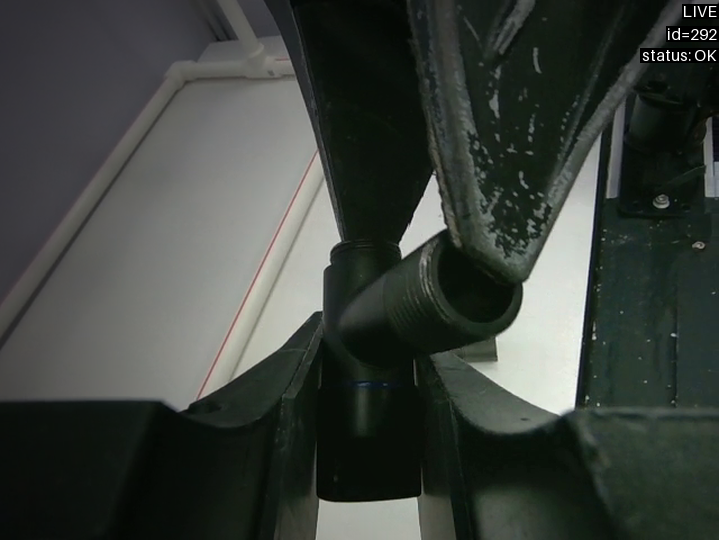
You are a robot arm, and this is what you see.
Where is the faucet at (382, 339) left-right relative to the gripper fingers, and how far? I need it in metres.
0.003 meters right.

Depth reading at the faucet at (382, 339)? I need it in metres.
0.095 meters.

